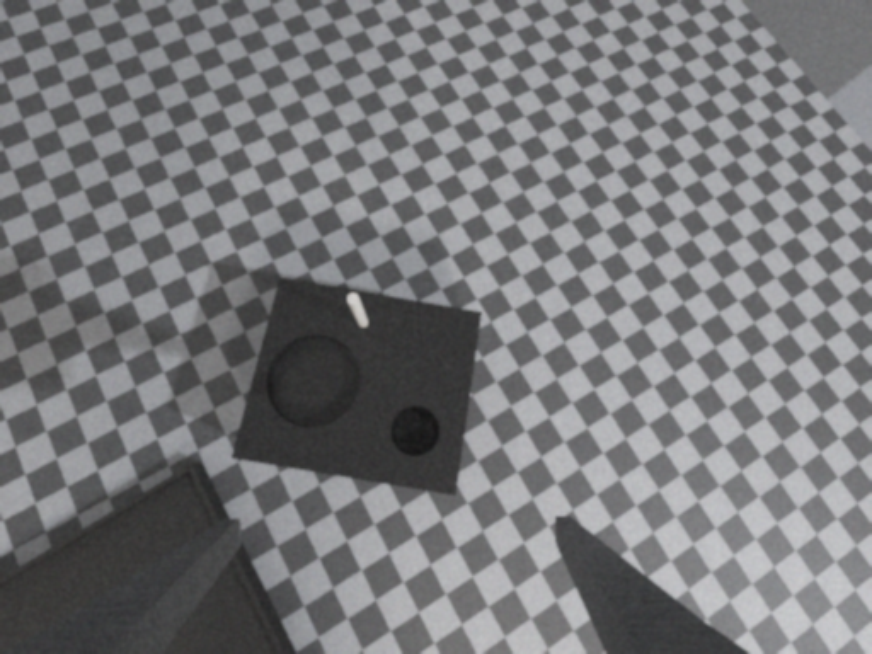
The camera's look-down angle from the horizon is 76°.
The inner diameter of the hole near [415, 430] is 23 millimetres.
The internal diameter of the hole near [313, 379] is 44 millimetres.
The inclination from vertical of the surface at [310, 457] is 90°.
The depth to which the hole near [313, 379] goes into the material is 9 millimetres.
